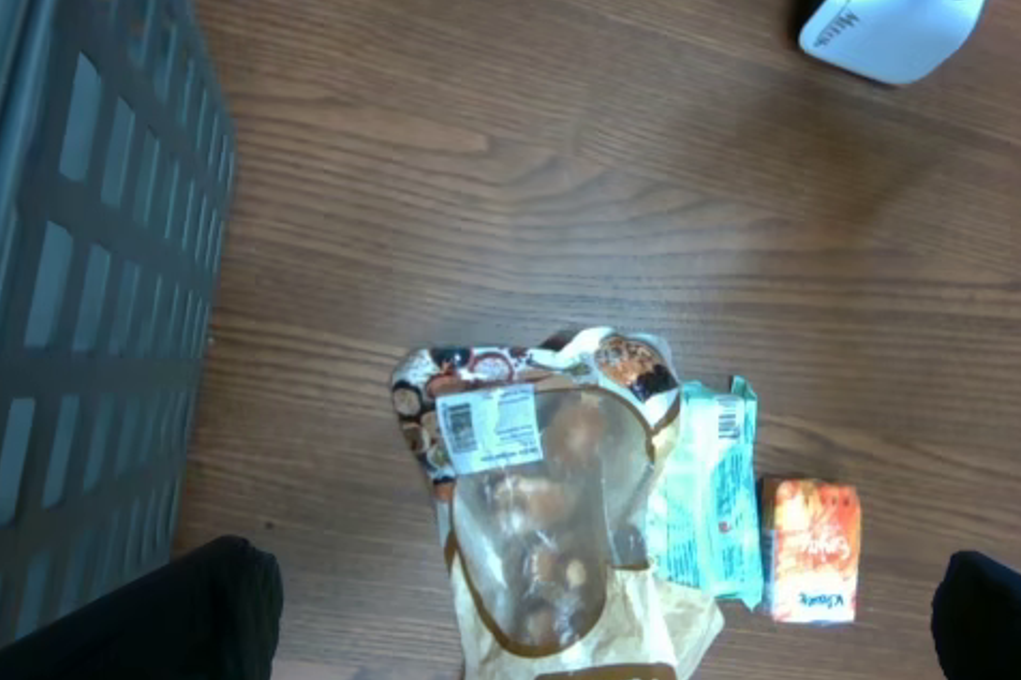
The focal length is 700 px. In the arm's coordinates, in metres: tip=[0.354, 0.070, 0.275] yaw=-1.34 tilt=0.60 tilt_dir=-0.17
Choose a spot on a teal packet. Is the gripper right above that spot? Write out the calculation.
Teal packet: at (700, 511)
Going straight down, the gripper lands at: (463, 449)
Gap right in the picture: about 0.125 m
Gap up in the picture: about -0.035 m
Picture right, in the arm's axes = (cos(yaw), sin(yaw)) = (cos(-1.34), sin(-1.34)) = (0.229, -0.973)
Picture up, in the arm's axes = (-sin(yaw), cos(yaw)) = (0.973, 0.229)
Move = gap right * picture right + gap up * picture up = 0.125 * (0.229, -0.973) + (-0.035) * (0.973, 0.229) = (-0.005, -0.130) m
New position = tip + move = (0.354, 0.070) + (-0.005, -0.130) = (0.349, -0.060) m
Length of the move = sqrt((-0.005)^2 + (-0.130)^2) = 0.130 m
Lined up (within 0.02 m)? 0.130 >= 0.02, so no
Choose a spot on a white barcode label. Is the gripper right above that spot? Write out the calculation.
White barcode label: at (485, 419)
Going straight down, the gripper lands at: (463, 449)
Gap right in the picture: about 0.010 m
Gap up in the picture: about 0.015 m
Picture right, in the arm's axes = (cos(yaw), sin(yaw)) = (cos(-1.34), sin(-1.34)) = (0.229, -0.973)
Picture up, in the arm's axes = (-sin(yaw), cos(yaw)) = (0.973, 0.229)
Move = gap right * picture right + gap up * picture up = 0.010 * (0.229, -0.973) + 0.015 * (0.973, 0.229) = (0.017, -0.006) m
New position = tip + move = (0.354, 0.070) + (0.017, -0.006) = (0.371, 0.064) m
Length of the move = sqrt(0.017^2 + (-0.006)^2) = 0.018 m
Lined up (within 0.02 m)? 0.018 < 0.02, so yes
